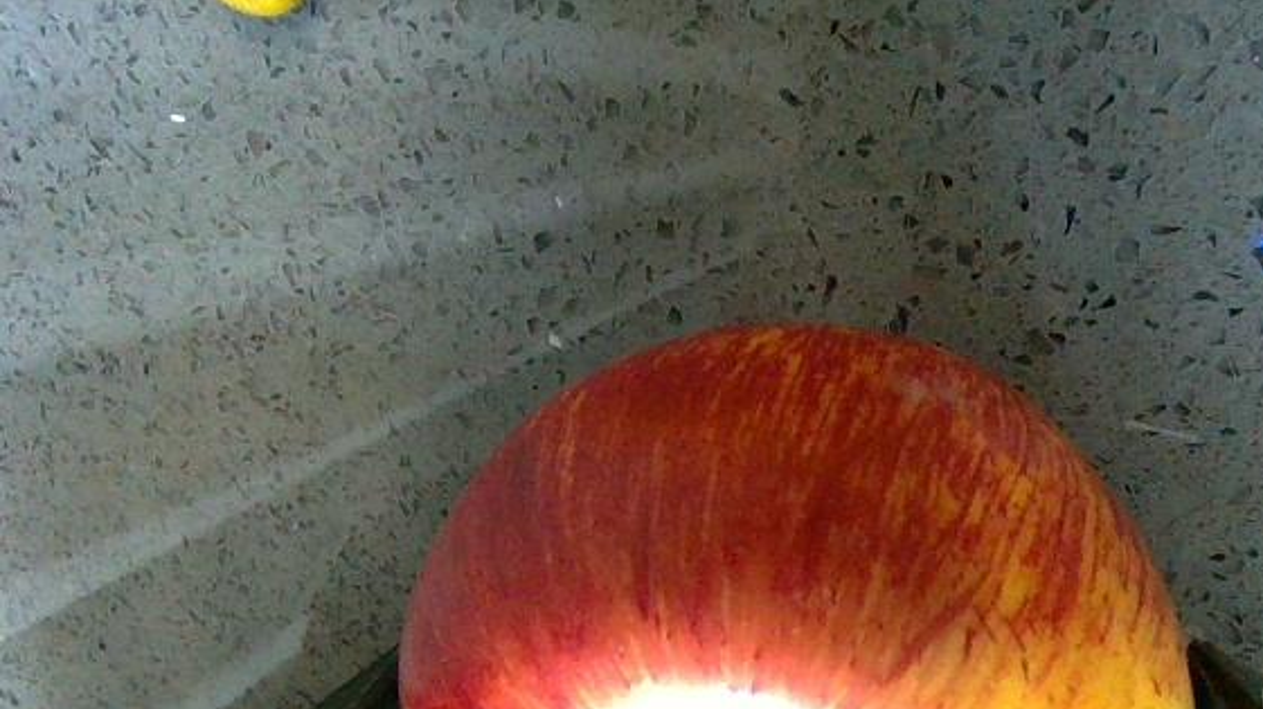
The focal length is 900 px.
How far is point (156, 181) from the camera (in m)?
0.147
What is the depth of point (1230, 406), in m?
0.104
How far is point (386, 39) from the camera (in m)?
0.124
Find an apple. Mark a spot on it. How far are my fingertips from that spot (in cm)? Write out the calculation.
Where the fingertips would meet: pixel (797, 666), depth ≈ 10.2 cm
Apple: pixel (798, 689), depth ≈ 6.2 cm
Ahead = object depth - fingertip depth = 6.2 - 10.2 = -4.0 cm
Right of the fingertips ≈ -0.3 cm
Down from the fingertips ≈ -0.7 cm
Straight-line distance = √(ahead² + right² + down²) = √((-4.0)² + (-0.3)² + (-0.7)²) = 4.1 cm
